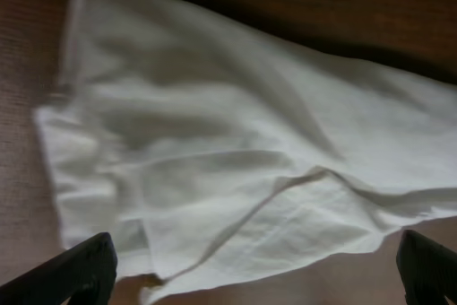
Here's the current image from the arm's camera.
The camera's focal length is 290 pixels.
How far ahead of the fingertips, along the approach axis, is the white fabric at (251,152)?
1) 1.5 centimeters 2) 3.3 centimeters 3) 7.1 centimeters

3

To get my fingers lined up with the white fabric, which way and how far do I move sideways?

left: 0.4 centimeters

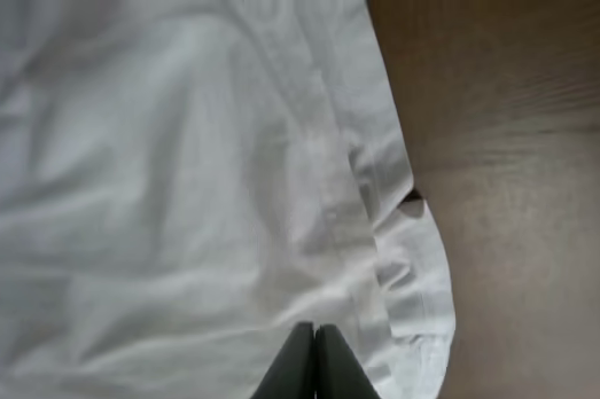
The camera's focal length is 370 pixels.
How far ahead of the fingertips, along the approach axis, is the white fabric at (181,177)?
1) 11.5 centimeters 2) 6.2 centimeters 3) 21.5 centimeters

1

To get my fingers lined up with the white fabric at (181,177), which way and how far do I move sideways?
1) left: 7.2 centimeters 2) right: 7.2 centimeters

1

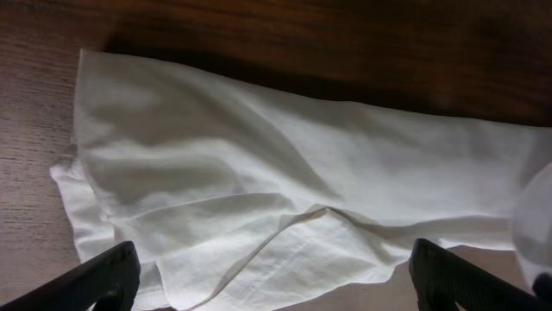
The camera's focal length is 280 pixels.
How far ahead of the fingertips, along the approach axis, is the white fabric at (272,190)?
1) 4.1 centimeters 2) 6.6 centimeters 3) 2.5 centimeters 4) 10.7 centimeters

2

